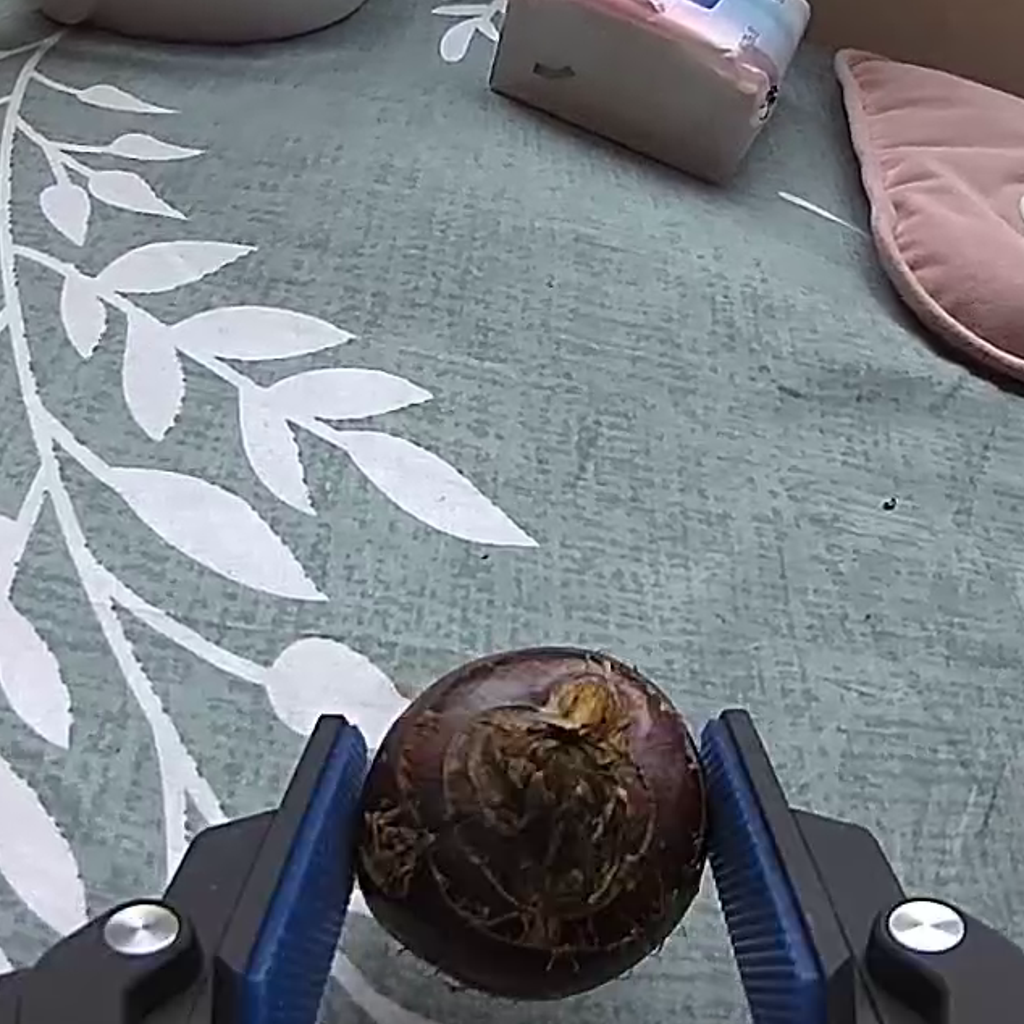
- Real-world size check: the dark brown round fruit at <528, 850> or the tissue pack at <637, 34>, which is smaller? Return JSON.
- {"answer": "dark brown round fruit"}
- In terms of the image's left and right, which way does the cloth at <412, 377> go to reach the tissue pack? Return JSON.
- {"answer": "right"}
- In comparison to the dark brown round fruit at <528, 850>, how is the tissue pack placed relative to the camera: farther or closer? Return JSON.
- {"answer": "farther"}
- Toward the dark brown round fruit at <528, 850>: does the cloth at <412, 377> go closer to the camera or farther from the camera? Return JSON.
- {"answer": "closer"}
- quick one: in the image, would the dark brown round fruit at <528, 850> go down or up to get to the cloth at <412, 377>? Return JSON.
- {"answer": "up"}
